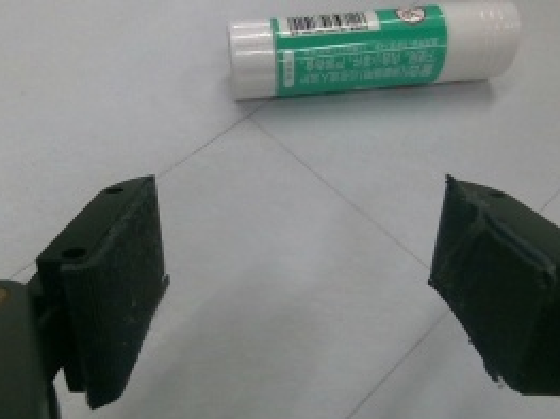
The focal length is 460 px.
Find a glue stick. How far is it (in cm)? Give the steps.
Pixel: (416, 45)
Opposite edges: (231, 61), (517, 36)
Apparent size = sqrt((517 - 231)^2 + (61 - 36)^2) = 287 px
Real size ≈ 9.5 cm
Distance = focal length * real size / apparent size = 460 * 9.5 / 287 = 15.2 cm
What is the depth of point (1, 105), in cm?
16.3
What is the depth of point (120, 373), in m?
0.08
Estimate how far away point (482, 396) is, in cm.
12.0
